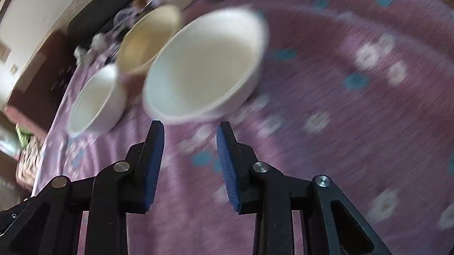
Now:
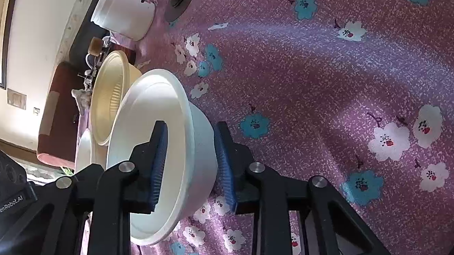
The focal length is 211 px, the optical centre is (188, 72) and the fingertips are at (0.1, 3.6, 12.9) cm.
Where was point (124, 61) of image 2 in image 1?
[177, 12]
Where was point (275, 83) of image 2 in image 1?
[302, 32]
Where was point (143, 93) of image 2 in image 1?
[203, 25]
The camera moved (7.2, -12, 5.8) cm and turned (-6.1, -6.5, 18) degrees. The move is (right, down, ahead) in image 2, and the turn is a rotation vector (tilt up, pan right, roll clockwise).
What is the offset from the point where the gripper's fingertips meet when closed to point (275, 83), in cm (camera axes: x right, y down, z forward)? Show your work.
Match in image 1: (302, 32)
Lens distortion: too large to triangulate
Depth by eye: about 13.9 cm
Right of the camera: about 6.1 cm
Down from the camera: about 0.8 cm
From the fingertips = (right, down, depth) - fingertips = (6.1, 0.8, 13.9) - (0.1, 3.6, 12.9) = (6.0, -2.8, 1.0) cm
Between the fingers? no
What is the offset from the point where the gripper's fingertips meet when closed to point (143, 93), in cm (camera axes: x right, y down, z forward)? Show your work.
Match in image 1: (203, 25)
Lens distortion: small
Without the rotation = (203, 25) rotated by (6.1, 6.5, -18) degrees = (208, -6)
Parallax in y = -6 - 93 = -99 px
Pixels from centre = -6 - 72 = -78 px
Depth = (focal length * move down - pixels from centre * move ahead) / parallax = (211 * (-12) - (-78) * 5.8) / (-99) = (-2532 - (-452.4)) / (-99) = -2079.6 / (-99) = 21.0 cm
Right of the camera = (x - centre x) * depth / focal length = (143 - 188) * 21.0 / 211 = -4.5 cm
Down from the camera = (y - centre y) * depth / focal length = (93 - 72) * 21.0 / 211 = 2.1 cm
From the fingertips = (right, down, depth) - fingertips = (-4.5, 2.1, 21.0) - (0.1, 3.6, 12.9) = (-4.6, -1.5, 8.1) cm
Between the fingers? no
